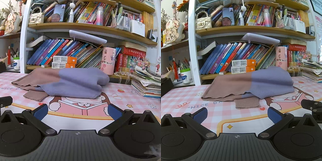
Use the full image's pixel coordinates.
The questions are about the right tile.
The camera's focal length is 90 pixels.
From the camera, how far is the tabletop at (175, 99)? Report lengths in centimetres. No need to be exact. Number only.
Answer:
33
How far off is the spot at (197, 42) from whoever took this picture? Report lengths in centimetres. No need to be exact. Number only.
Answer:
55
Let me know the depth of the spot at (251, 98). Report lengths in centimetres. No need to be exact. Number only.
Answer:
30
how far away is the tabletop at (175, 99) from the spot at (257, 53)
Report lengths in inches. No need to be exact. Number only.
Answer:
21
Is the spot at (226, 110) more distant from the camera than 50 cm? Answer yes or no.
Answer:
no
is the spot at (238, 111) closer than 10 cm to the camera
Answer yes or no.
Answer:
no
